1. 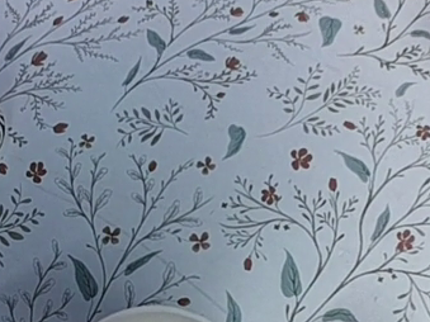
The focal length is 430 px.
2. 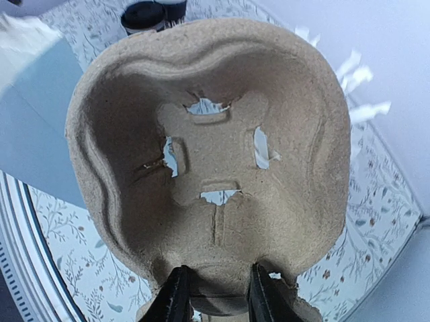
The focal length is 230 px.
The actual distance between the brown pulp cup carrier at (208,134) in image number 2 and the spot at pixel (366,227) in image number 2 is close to 0.43 meters.
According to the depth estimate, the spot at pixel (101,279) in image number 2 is 0.30 meters from the camera.
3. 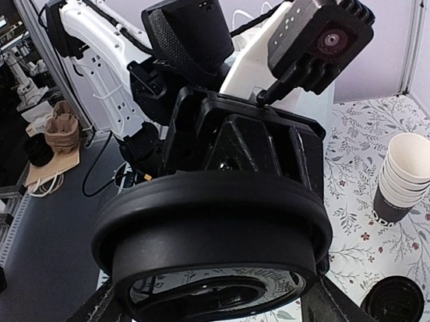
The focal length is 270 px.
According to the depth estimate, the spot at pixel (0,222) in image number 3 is 0.61 meters from the camera.
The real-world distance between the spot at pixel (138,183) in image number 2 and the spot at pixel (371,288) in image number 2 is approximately 0.49 meters.
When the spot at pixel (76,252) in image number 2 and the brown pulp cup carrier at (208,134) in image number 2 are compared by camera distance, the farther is the spot at pixel (76,252) in image number 2.
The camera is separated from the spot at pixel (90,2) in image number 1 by 0.37 meters.
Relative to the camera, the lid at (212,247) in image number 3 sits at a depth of 0.06 meters.
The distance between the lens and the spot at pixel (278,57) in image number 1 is 0.34 meters.
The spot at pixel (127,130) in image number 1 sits 0.32 meters from the camera.
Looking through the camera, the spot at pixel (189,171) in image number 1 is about 0.31 meters away.
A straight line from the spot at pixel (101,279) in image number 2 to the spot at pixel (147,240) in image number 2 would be 0.29 meters long.
